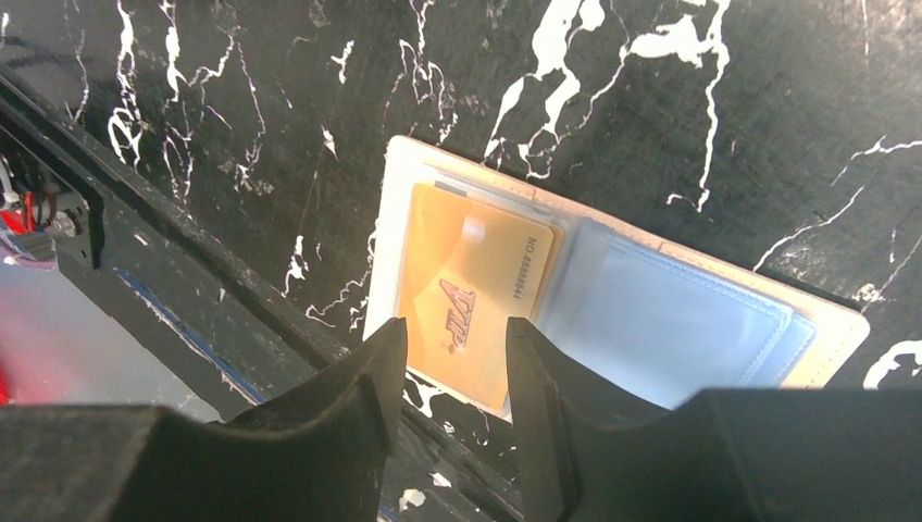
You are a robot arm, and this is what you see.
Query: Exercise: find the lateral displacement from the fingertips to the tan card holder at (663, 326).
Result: Right by 7.3 centimeters.
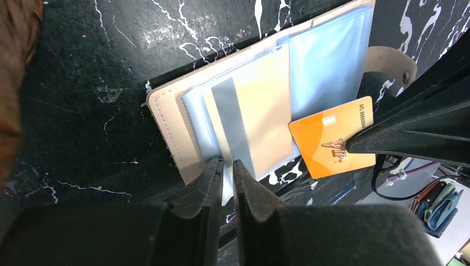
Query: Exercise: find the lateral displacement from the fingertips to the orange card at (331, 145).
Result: Right by 7.8 centimeters.
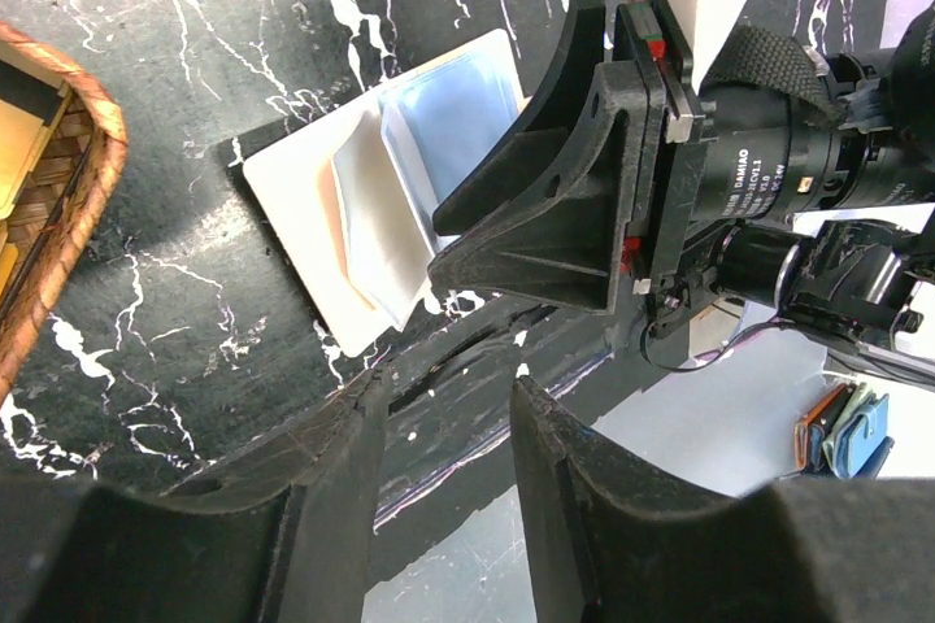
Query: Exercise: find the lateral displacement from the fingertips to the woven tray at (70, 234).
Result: Left by 10.2 centimeters.
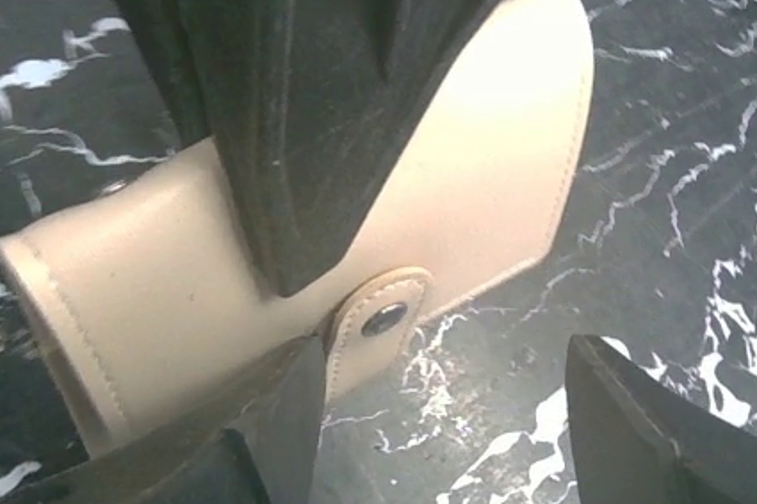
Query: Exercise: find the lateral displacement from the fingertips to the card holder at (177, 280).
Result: Left by 3.1 centimeters.
